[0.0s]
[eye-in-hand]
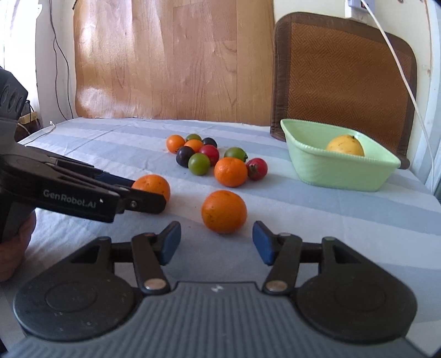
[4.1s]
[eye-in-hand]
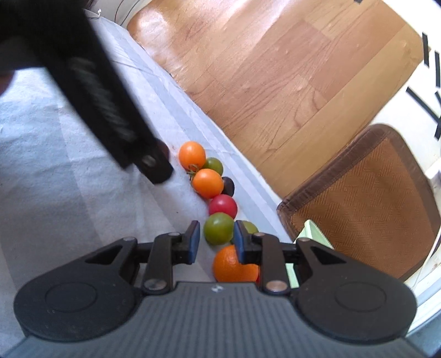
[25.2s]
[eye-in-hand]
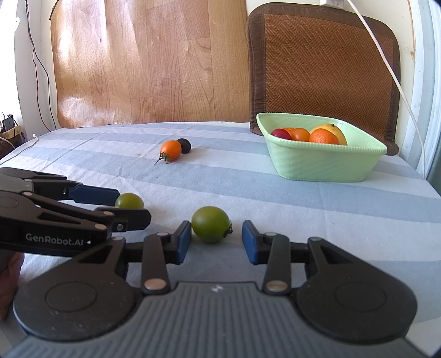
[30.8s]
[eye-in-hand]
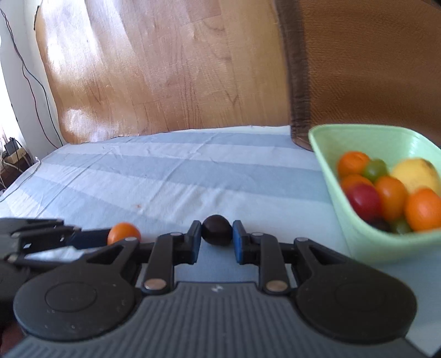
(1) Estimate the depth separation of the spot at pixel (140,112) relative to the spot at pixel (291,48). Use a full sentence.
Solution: The difference in camera distance, the spot at pixel (140,112) minus the spot at pixel (291,48), is 20.5 cm.
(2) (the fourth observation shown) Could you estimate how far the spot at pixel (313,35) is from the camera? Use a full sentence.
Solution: The estimated depth of the spot at pixel (313,35) from the camera is 23.0 cm.
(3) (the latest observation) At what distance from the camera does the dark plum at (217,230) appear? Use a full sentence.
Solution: Looking through the camera, the dark plum at (217,230) is about 13.6 cm away.
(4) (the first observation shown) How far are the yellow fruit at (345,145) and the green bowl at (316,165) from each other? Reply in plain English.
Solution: Straight-line distance, the yellow fruit at (345,145) to the green bowl at (316,165): 6.7 cm.
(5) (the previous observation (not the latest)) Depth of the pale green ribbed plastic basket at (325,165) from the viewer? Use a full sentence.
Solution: The depth at the pale green ribbed plastic basket at (325,165) is 21.3 cm.
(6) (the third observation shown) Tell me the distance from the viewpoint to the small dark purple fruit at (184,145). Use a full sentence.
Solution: The camera is separated from the small dark purple fruit at (184,145) by 31.4 cm.
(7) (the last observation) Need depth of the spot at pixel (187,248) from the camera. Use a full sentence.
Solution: Measured from the camera, the spot at pixel (187,248) is 9.2 cm away.
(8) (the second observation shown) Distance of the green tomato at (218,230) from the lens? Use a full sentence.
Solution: Relative to the camera, the green tomato at (218,230) sits at a depth of 15.4 cm.
